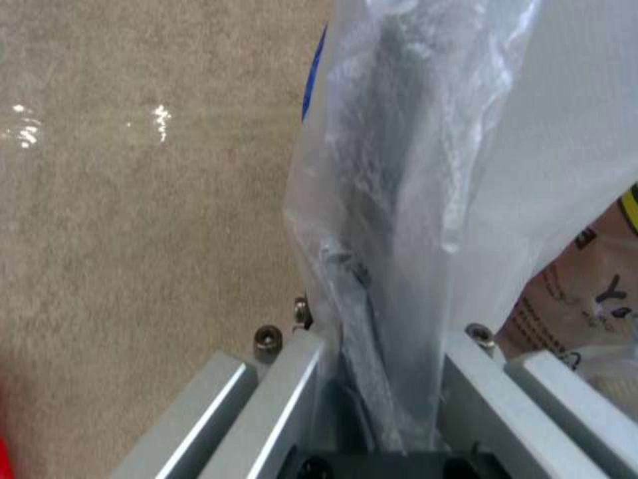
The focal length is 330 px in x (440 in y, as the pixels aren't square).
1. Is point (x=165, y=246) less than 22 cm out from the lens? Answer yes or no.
no
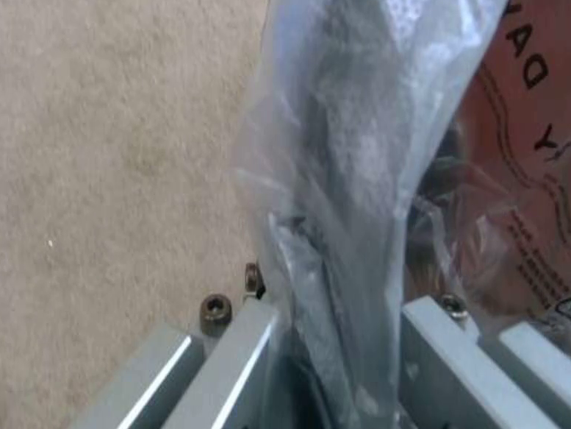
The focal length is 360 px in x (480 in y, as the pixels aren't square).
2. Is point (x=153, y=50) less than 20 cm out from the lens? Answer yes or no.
no
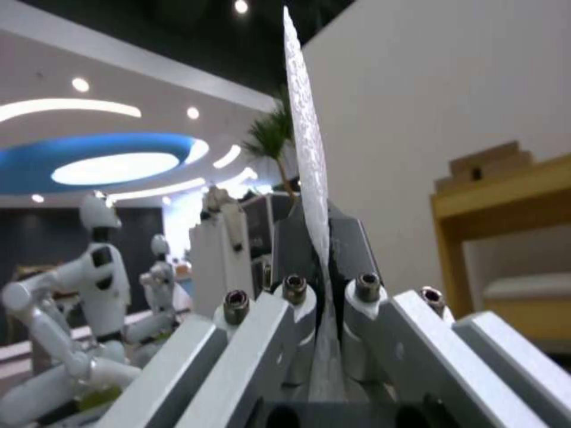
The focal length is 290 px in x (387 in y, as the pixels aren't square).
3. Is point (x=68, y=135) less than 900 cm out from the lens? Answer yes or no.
yes
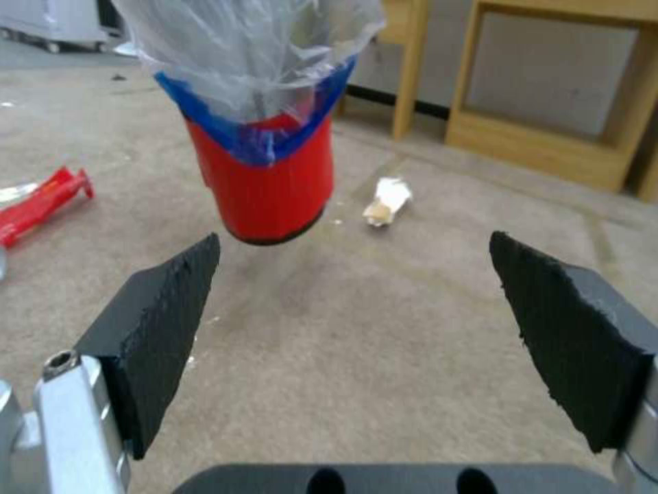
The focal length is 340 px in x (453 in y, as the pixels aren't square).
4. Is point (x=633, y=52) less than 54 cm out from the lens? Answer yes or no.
no
